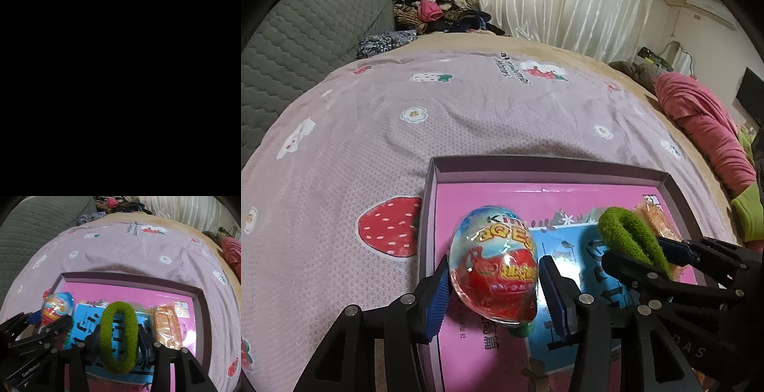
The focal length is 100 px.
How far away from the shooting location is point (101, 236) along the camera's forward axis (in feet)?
1.058

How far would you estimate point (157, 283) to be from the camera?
162 millimetres

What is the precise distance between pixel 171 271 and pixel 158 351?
0.184 meters

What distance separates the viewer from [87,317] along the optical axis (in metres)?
0.153

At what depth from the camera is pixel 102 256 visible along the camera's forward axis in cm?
23.3

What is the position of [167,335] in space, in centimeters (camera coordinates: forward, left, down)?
(10.1, -6.0, 5.1)

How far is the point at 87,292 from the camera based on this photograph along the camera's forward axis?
0.181 m

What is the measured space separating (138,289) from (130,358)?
0.392 feet

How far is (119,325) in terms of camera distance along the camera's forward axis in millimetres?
141

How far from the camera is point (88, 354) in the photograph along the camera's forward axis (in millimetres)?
63

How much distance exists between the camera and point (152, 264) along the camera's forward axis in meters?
0.205

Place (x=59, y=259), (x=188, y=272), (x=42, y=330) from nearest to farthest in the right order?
(x=42, y=330)
(x=188, y=272)
(x=59, y=259)

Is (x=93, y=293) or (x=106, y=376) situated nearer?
(x=106, y=376)

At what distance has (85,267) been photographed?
219 mm

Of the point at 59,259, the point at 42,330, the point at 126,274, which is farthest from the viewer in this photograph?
the point at 59,259

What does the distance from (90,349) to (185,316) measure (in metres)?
0.159

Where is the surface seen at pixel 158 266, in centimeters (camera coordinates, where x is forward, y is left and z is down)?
(20.2, -8.8, -6.5)

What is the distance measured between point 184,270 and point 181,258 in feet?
0.186

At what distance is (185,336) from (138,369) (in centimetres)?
9.3

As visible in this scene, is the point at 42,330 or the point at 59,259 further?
the point at 59,259

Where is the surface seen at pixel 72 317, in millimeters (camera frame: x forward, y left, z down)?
(155, 88, 41)

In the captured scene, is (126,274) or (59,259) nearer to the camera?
(126,274)

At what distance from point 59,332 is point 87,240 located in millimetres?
341
